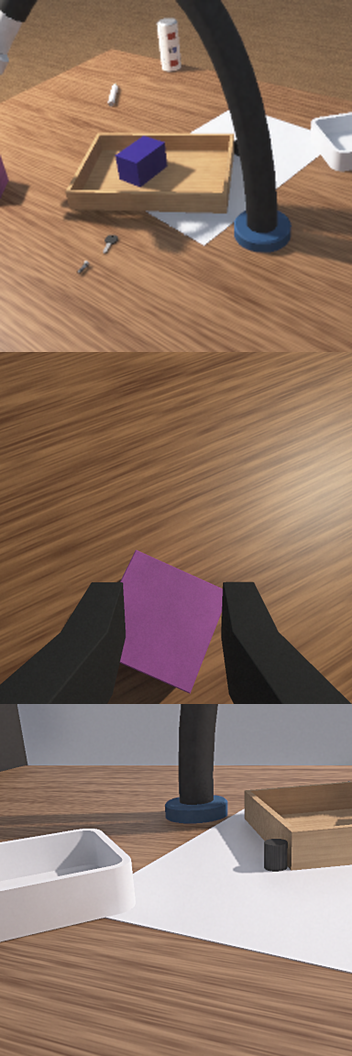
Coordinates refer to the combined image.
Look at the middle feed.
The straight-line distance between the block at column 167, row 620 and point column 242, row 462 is sixteen centimetres.
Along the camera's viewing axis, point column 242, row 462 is thirty-five centimetres out.
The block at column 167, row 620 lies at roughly twenty-four centimetres from the camera.
